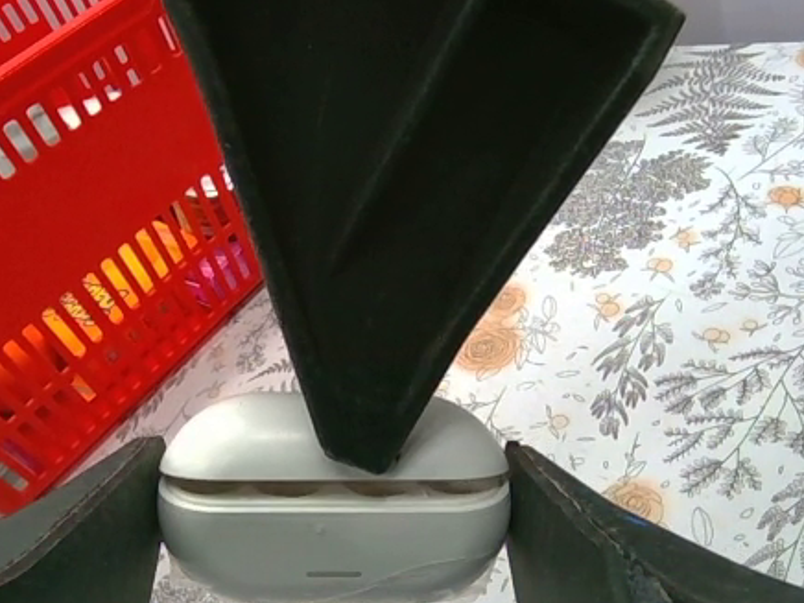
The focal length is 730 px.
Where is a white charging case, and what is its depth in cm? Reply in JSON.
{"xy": [270, 522], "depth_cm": 12.7}
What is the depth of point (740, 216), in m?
0.454
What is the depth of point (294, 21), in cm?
9.6
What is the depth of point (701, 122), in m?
0.533
